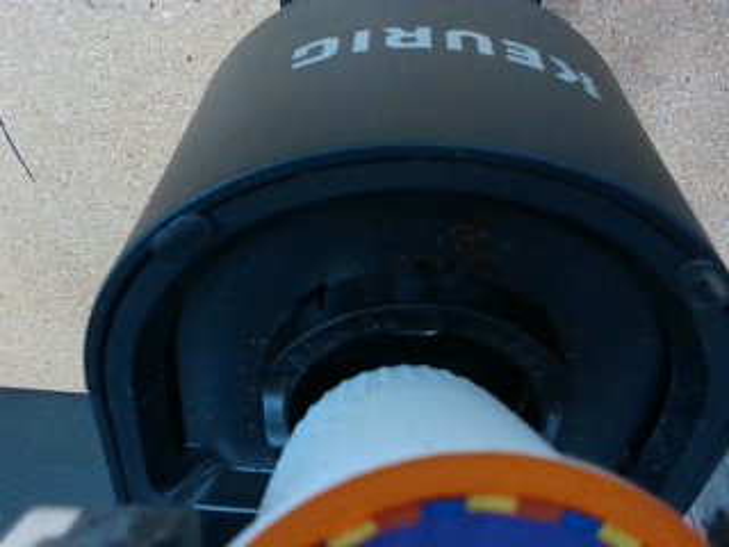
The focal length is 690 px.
Prompt: Can you tell how far the spot at pixel x=226, y=49 is from the camera, in cm? Answer in a sentence.
Response: The range from the camera to the spot at pixel x=226, y=49 is 36.9 centimeters.

Prompt: Compute the depth of the spot at pixel x=666, y=74 in camera coordinates. Give it in cm. Answer in a sentence.
Response: The spot at pixel x=666, y=74 lies at roughly 36.8 centimeters from the camera.

Prompt: Could you check which is nearer to the camera, the spot at pixel x=306, y=249 or the spot at pixel x=258, y=507? Answer in a sentence.
Response: Weighing the spot at pixel x=306, y=249 against the spot at pixel x=258, y=507 for camera distance, the nearer is the spot at pixel x=306, y=249.

Prompt: Need to know the nearer one: the spot at pixel x=192, y=229 or the spot at pixel x=108, y=495. Answer in a sentence.
Response: Comparing how far the spot at pixel x=192, y=229 and the spot at pixel x=108, y=495 are from the camera, the nearer is the spot at pixel x=192, y=229.

Prompt: Let me check the distance from the spot at pixel x=226, y=49 to the spot at pixel x=666, y=74. Give it in cm. Answer in a sentence.
Response: The vector from the spot at pixel x=226, y=49 to the spot at pixel x=666, y=74 has a length of 23.1 centimeters.

Prompt: How far apart are the spot at pixel x=244, y=176 and the spot at pixel x=306, y=249 in real space, point to point, in cm? Answer in a sentence.
Response: Measured point to point, the spot at pixel x=244, y=176 and the spot at pixel x=306, y=249 are 2.2 centimeters apart.

Prompt: How far from the camera would you say the spot at pixel x=244, y=176 is, in cm? Answer in a sentence.
Response: In camera coordinates, the spot at pixel x=244, y=176 has a depth of 9.8 centimeters.

